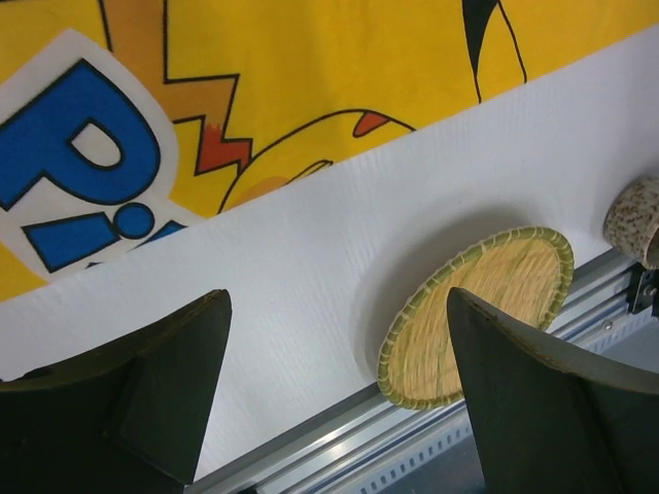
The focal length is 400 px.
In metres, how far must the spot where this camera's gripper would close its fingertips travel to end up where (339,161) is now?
0.09

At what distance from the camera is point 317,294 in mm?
248

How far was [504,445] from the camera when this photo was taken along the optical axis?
3.87 inches

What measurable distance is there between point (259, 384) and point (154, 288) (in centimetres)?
10.4

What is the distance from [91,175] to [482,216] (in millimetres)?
231

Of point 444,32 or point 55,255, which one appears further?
point 444,32

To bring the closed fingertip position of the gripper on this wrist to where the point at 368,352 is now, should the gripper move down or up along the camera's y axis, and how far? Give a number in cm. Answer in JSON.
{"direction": "down", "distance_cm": 5.8}

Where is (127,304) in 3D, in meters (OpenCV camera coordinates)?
(-0.104, 0.028, 0.200)

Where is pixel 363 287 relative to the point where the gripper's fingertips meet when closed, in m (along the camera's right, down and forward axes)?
(0.018, 0.007, 0.113)

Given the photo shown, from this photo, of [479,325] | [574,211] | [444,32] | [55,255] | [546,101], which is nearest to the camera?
[479,325]

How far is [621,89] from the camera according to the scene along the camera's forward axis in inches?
10.67

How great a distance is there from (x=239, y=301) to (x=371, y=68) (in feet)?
0.46

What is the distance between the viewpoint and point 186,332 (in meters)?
0.11

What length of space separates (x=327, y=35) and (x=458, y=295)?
0.411ft

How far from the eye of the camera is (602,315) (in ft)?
1.38

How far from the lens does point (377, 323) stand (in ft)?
0.93

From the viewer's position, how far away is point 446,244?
0.901ft

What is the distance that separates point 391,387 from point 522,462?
0.717 feet

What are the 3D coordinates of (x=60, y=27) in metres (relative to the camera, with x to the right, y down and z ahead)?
(-0.096, -0.077, 0.139)

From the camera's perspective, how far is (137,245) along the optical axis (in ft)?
0.61

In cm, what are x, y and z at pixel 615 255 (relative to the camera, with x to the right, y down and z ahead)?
(26.9, 0.8, 38.2)

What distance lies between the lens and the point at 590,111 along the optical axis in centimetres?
26.9

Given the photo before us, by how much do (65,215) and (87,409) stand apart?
0.13m

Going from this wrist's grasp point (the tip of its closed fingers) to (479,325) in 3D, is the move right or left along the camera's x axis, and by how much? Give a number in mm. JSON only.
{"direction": "right", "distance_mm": 40}

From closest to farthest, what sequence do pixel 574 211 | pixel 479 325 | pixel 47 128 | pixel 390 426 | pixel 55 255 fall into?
pixel 479 325
pixel 47 128
pixel 55 255
pixel 574 211
pixel 390 426

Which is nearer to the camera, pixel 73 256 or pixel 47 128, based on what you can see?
pixel 47 128

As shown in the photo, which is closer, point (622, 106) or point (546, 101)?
point (546, 101)
